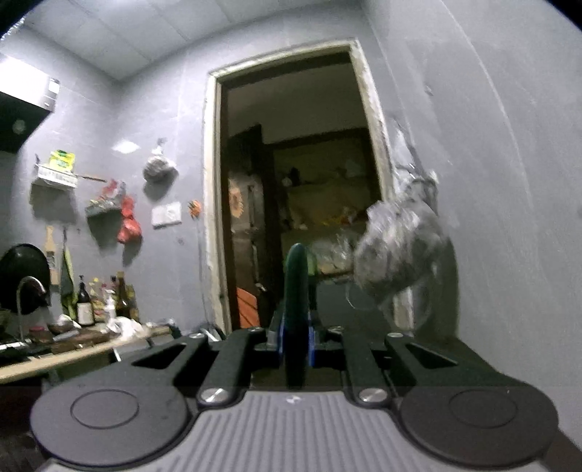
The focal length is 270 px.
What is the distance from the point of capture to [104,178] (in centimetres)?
126.4

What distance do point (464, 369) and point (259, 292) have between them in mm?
1838

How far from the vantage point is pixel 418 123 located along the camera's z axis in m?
0.77

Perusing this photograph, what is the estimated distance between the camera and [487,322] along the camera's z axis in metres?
0.44

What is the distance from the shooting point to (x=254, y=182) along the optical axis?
1905mm

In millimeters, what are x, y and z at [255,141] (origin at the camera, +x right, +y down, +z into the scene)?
(-294, -832, 1917)

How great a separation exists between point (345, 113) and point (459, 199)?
1769 millimetres

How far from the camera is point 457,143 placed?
50.1cm

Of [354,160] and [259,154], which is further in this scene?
[354,160]

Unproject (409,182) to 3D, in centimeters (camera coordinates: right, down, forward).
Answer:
(34.6, -20.6, 74.0)

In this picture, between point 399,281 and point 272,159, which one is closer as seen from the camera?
point 399,281

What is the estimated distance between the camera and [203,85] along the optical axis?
1.14m

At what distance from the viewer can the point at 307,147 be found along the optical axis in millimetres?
2376

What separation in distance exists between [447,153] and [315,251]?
1736 millimetres

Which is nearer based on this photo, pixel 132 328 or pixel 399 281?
pixel 399 281

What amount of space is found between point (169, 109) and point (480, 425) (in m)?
1.56

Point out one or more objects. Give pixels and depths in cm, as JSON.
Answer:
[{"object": "plastic bag", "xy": [400, 251], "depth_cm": 61.5}, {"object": "open doorway", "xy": [298, 189], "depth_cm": 234.2}, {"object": "dark green-handled knife", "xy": [297, 291], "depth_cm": 9.9}]

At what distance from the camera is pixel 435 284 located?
780mm
